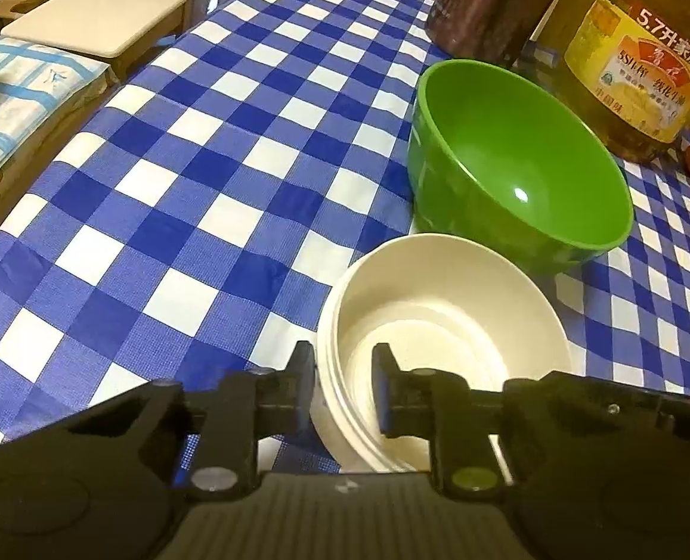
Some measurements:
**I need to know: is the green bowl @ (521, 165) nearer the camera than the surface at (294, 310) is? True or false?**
false

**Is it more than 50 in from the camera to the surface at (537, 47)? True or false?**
false

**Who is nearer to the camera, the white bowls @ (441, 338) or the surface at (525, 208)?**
the white bowls @ (441, 338)

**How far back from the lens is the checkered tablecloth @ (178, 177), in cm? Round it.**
23 cm

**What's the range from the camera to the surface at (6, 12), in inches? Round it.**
40 in

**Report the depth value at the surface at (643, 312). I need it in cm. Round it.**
28 cm

